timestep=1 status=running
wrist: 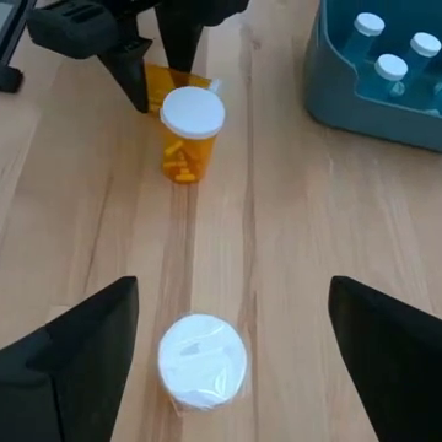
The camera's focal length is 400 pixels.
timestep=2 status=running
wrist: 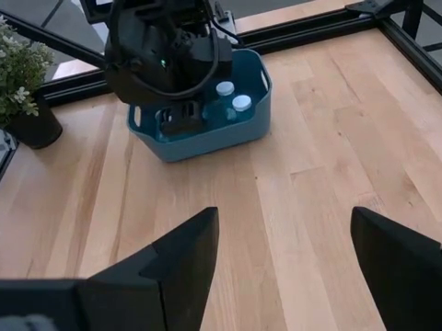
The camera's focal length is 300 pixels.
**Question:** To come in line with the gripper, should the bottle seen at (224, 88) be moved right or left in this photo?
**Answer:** Right.

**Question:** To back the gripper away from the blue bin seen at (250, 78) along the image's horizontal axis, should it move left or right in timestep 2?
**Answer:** Right.

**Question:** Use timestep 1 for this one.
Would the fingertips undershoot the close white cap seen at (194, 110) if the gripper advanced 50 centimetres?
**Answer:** No.

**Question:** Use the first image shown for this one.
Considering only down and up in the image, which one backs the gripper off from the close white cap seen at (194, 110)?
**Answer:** Down.

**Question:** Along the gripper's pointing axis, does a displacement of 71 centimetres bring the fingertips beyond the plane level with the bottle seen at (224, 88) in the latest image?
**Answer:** Yes.

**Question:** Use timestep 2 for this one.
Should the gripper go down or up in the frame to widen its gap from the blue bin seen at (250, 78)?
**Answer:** Down.

